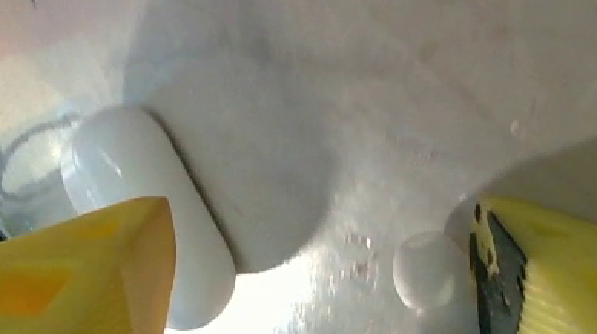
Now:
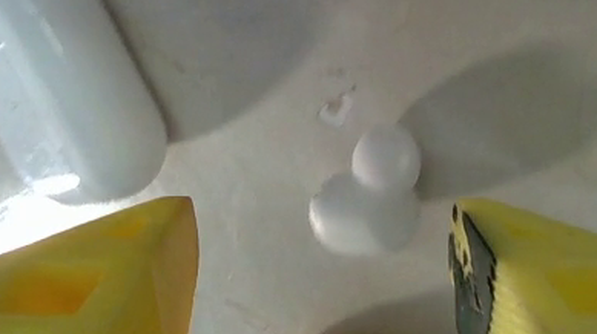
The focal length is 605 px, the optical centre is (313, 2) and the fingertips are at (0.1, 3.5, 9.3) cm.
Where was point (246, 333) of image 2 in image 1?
out of view
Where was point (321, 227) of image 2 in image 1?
out of view
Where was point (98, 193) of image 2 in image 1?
[187, 320]
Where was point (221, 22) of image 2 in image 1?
[262, 176]
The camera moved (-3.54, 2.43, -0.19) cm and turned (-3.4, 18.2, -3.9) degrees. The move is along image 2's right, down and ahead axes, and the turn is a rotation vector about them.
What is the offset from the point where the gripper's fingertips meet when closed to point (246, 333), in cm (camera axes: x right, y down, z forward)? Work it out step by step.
Match in image 1: out of view, so can't triangulate
Depth ≈ 15.5 cm
Right of the camera = (x - centre x) · depth / focal length = (246 - 313) · 15.5 / 605 = -1.7 cm
Down from the camera = (y - centre y) · depth / focal length = (333 - 2) · 15.5 / 605 = 8.5 cm
From the fingertips = (right, down, depth) - fingertips = (-1.7, 8.5, 15.5) - (0.1, 3.5, 9.3) = (-1.8, 5.0, 6.2) cm
Would closing now pinch that exact spot? no
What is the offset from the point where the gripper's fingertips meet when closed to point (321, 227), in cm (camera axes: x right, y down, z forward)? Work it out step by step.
Match in image 1: out of view, so can't triangulate
Depth ≈ 11.5 cm
Right of the camera = (x - centre x) · depth / focal length = (321 - 313) · 11.5 / 605 = 0.2 cm
Down from the camera = (y - centre y) · depth / focal length = (227 - 2) · 11.5 / 605 = 4.3 cm
From the fingertips = (right, down, depth) - fingertips = (0.2, 4.3, 11.5) - (0.1, 3.5, 9.3) = (0.1, 0.8, 2.2) cm
Would closing now pinch that exact spot? no
